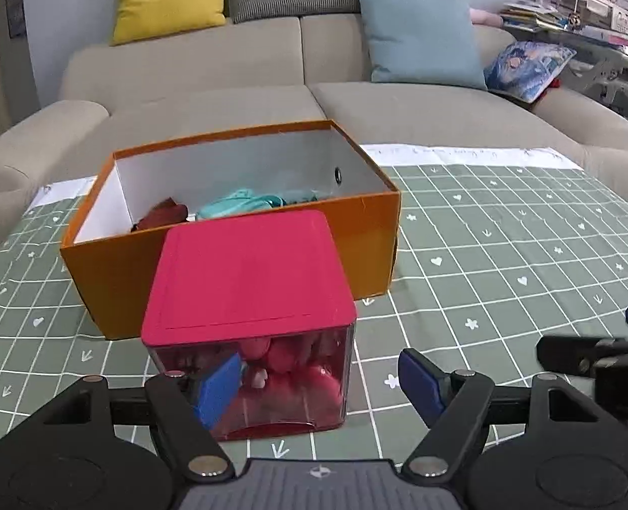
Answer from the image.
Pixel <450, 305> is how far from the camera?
Roughly 35 centimeters
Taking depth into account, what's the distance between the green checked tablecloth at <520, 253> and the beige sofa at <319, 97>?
Roughly 76 centimeters
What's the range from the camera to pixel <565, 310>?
Roughly 34 centimeters
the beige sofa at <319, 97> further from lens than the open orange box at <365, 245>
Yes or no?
Yes
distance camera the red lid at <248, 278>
Roughly 22 centimeters
